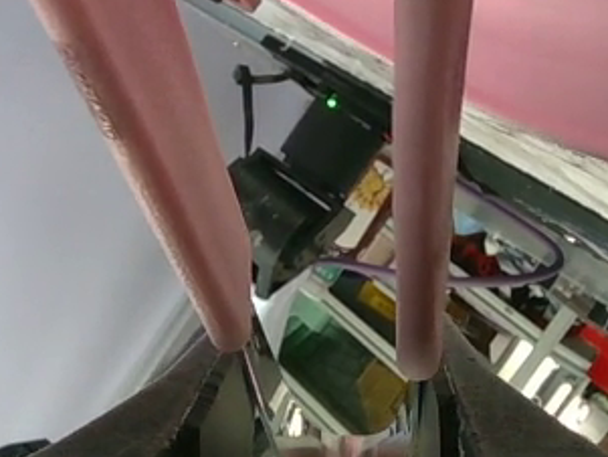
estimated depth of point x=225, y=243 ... 112 mm
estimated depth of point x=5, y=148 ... 755 mm
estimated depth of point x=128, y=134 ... 86 mm
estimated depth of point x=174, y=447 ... 84 mm
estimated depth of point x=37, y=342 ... 893 mm
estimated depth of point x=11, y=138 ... 752 mm
